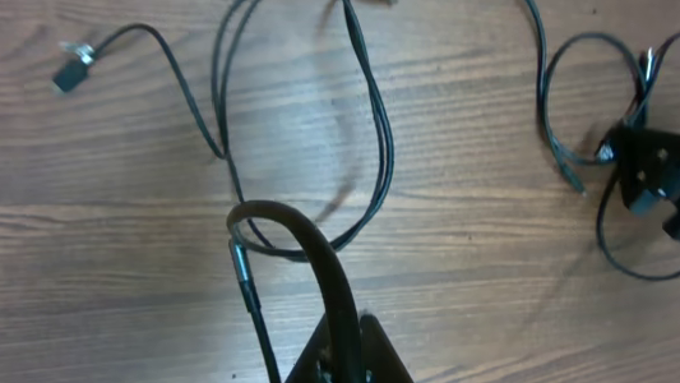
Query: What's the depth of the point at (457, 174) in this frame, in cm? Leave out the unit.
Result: 35.4
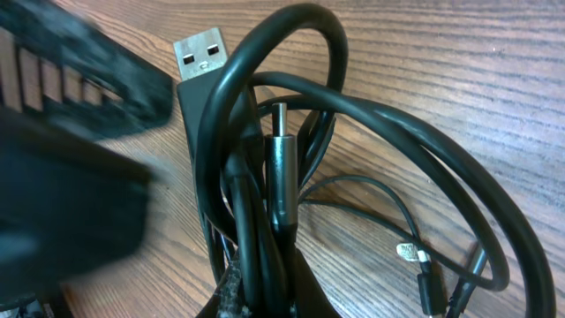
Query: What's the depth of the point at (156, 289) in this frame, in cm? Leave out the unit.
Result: 28.8
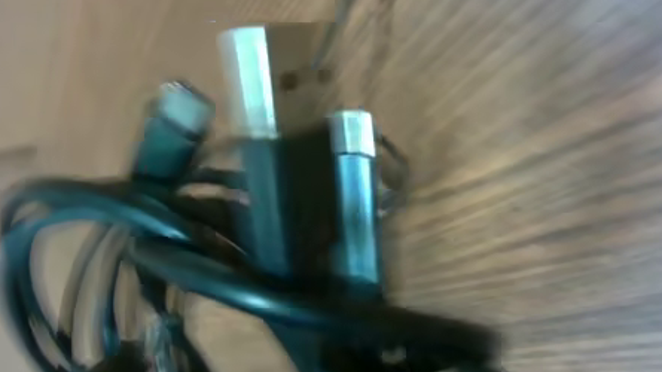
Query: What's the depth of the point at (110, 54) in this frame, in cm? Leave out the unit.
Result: 46.6
